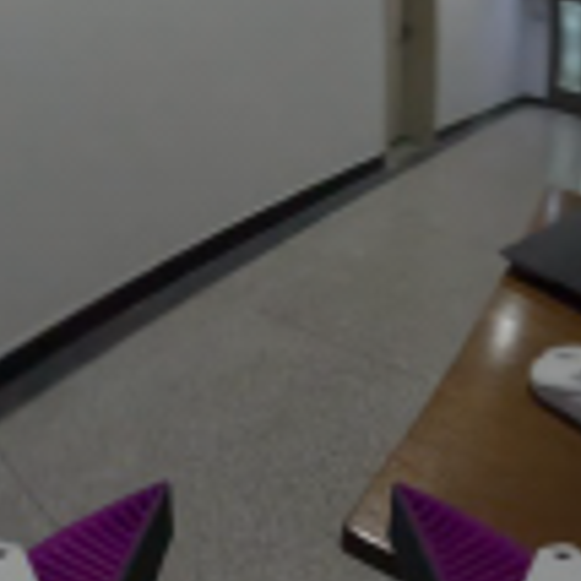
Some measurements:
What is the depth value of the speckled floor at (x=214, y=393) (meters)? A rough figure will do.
about 1.4 m
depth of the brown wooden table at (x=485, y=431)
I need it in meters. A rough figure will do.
about 0.3 m
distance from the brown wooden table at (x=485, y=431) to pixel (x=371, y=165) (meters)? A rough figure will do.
about 2.9 m
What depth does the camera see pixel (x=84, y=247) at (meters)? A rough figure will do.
about 1.6 m
